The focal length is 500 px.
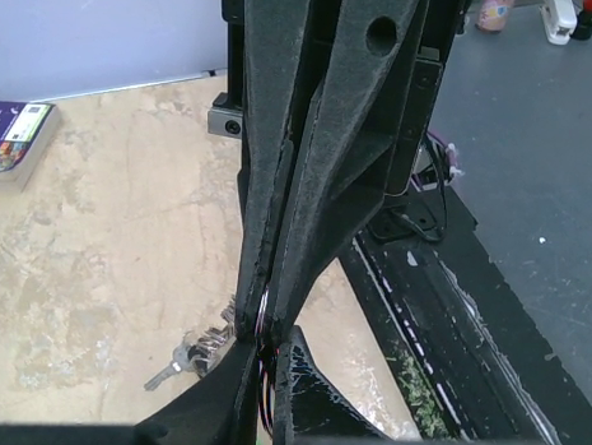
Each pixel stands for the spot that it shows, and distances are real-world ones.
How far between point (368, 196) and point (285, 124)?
0.187 ft

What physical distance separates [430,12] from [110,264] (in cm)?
39.7

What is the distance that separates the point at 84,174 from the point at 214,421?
20.82 inches

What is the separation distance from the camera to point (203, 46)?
2.311ft

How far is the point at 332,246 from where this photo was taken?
0.152 metres

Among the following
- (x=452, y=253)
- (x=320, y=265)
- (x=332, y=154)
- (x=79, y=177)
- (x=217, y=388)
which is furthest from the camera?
(x=79, y=177)

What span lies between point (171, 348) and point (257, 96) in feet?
1.098

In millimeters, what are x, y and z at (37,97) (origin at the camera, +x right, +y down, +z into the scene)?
(-350, -168, 681)

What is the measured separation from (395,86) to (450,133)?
488mm

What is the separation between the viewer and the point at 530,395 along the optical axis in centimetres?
39.1

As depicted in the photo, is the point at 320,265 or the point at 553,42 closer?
the point at 320,265

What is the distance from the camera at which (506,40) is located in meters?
0.761

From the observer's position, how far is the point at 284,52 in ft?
0.410

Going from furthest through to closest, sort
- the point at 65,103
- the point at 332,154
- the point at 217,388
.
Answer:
the point at 65,103 > the point at 332,154 > the point at 217,388

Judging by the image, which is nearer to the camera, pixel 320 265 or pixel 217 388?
pixel 217 388

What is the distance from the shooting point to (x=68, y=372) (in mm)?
397

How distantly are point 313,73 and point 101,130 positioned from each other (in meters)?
0.529

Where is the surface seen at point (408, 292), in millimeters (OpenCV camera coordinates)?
(105, 66, 459)

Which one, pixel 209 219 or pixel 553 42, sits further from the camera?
pixel 553 42

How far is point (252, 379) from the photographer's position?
0.316 feet

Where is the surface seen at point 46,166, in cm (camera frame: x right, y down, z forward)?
(-27.7, -6.2, 55.3)

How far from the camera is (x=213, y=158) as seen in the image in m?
0.574

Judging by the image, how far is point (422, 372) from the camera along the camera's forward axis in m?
0.410
